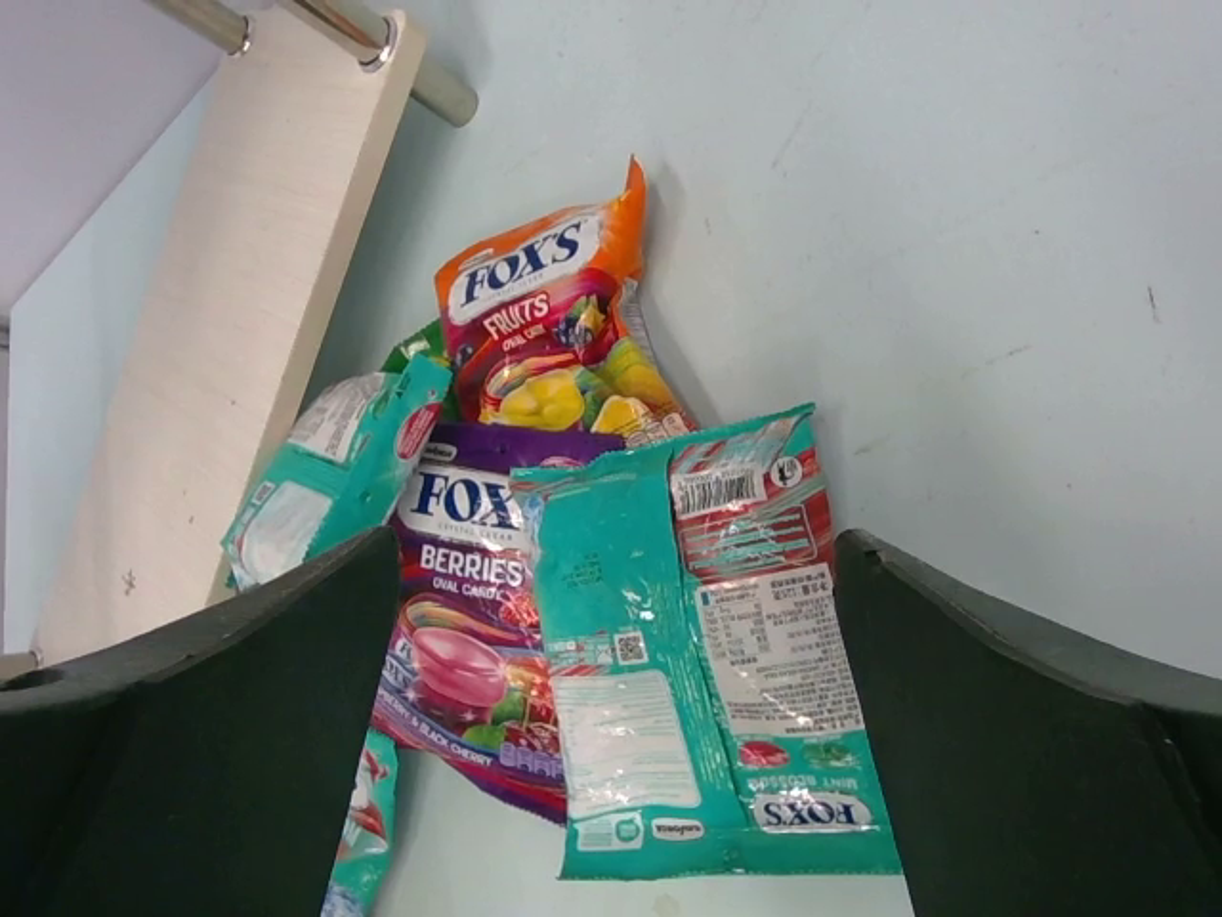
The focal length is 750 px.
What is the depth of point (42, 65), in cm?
60.2
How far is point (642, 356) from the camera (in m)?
0.316
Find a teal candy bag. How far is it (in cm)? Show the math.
Position in the image: (715, 746)
Endpoints: (650, 448), (731, 873)
Span in pixels = sqrt((731 - 650)**2 + (873 - 448)**2) = 433 px
Real span ~ 16.2 cm
Depth = focal length * real span / span in pixels = 750 * 16.2 / 433 = 28.1 cm
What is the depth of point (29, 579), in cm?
69.7
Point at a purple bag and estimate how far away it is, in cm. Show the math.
Position in the image: (464, 696)
Endpoints: (462, 772), (515, 428)
Span in pixels = sqrt((515 - 462)**2 + (772 - 428)**2) = 348 px
Real span ~ 16.2 cm
Depth = focal length * real span / span in pixels = 750 * 16.2 / 348 = 34.9 cm
